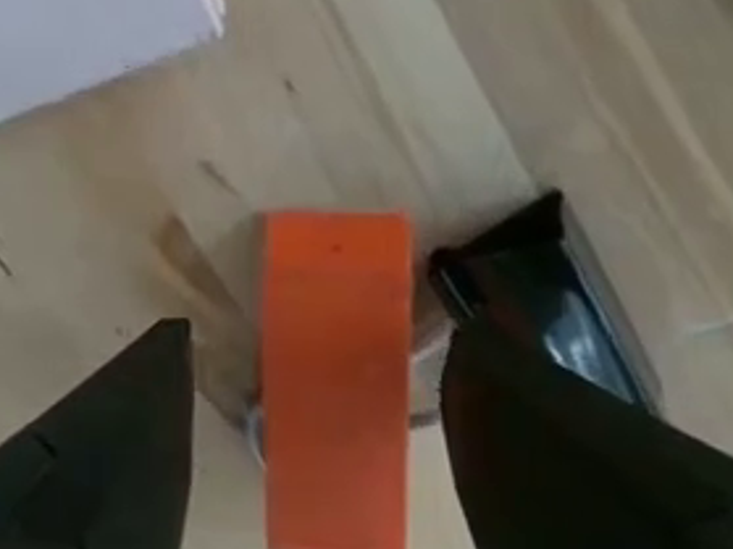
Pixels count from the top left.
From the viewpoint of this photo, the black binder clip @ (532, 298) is 4.5 in away.
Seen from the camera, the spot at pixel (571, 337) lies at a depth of 4.6 in.
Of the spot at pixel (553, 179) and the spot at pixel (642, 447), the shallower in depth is the spot at pixel (642, 447).
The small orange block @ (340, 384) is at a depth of 4.5 in.
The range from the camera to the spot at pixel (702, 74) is 4.5 in.
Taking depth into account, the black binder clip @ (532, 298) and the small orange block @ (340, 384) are 1.1 in apart.
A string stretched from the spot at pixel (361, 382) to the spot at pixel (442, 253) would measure 0.8 in.
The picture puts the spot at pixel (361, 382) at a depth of 4.5 in.
